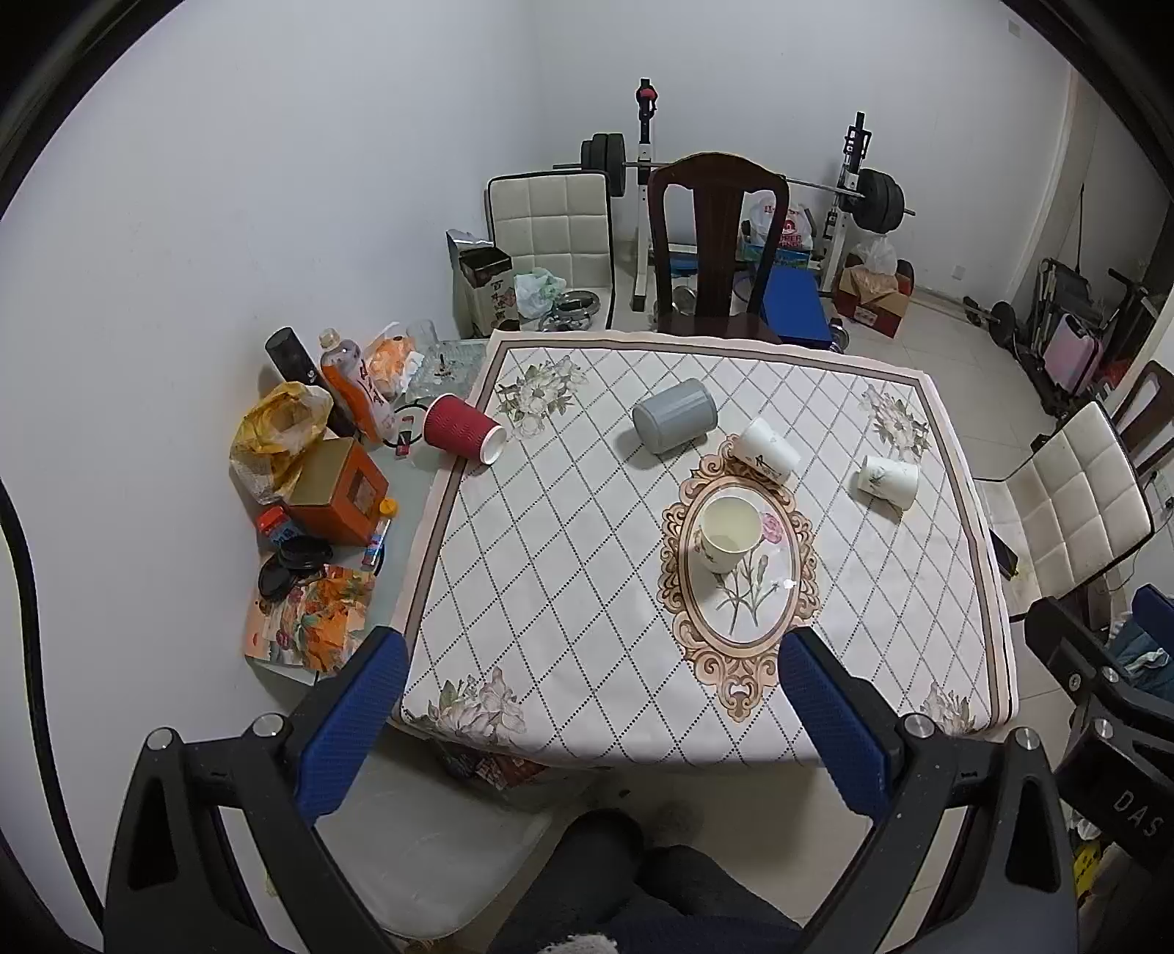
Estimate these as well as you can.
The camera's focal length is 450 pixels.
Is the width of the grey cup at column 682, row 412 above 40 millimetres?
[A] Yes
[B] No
[A]
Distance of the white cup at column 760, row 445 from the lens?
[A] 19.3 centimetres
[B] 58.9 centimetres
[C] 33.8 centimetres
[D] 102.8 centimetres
[B]
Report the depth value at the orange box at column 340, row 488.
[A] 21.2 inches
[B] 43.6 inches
[A]
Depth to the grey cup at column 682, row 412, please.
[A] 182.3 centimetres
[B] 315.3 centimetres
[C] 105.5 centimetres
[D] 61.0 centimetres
[D]
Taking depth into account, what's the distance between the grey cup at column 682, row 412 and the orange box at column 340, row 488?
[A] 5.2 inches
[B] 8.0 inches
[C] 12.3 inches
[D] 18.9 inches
[D]
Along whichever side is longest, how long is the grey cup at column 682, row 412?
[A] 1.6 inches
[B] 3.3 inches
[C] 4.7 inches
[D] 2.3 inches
[C]
